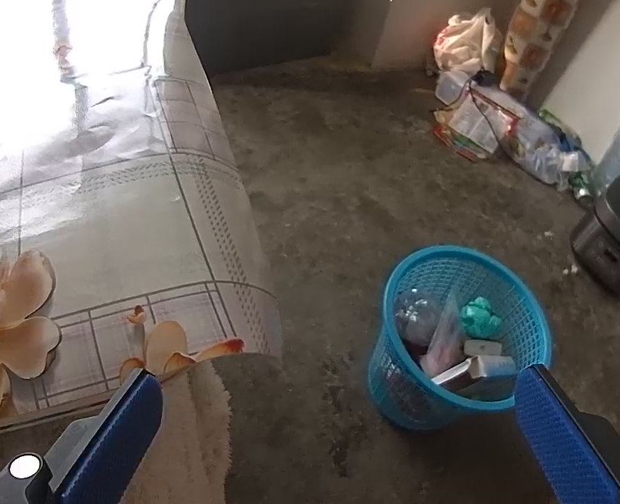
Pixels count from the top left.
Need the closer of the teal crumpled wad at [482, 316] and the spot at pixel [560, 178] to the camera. teal crumpled wad at [482, 316]
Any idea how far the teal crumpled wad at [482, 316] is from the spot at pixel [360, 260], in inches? 12.8
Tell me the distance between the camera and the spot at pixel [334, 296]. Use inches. 31.8
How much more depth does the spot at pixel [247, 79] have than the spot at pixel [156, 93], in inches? 35.9
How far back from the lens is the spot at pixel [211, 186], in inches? 10.6
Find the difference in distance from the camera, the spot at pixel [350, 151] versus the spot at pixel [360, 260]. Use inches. 8.6
